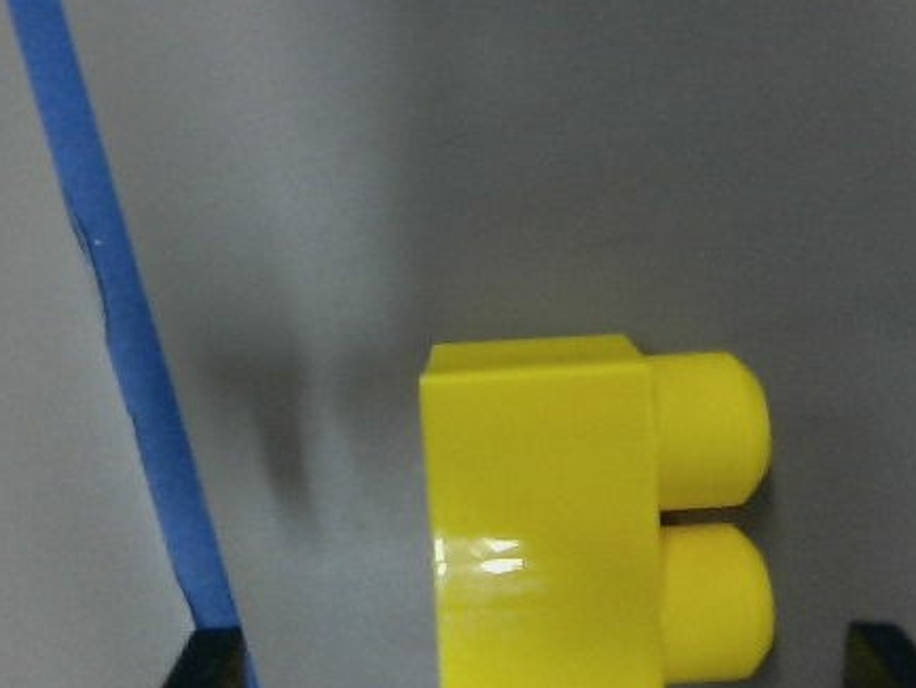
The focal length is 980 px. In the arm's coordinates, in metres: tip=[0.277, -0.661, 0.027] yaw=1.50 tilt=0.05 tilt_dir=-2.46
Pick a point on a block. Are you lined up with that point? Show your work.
Block: at (584, 528)
Going straight down, the gripper lands at: (549, 639)
Error right in the picture: about 0.006 m
Error up in the picture: about 0.019 m
Picture right, in the arm's axes = (cos(yaw), sin(yaw)) = (cos(1.50), sin(1.50)) = (0.071, 0.997)
Picture up, in the arm's axes = (-sin(yaw), cos(yaw)) = (-0.997, 0.071)
Move = error right * picture right + error up * picture up = 0.006 * (0.071, 0.997) + 0.019 * (-0.997, 0.071) = (-0.019, 0.007) m
New position = tip + move = (0.277, -0.661) + (-0.019, 0.007) = (0.258, -0.654) m
Length of the move = sqrt((-0.019)^2 + 0.007^2) = 0.02025 m
Lined up (within 0.02 m)? 0.02025 >= 0.02, so no
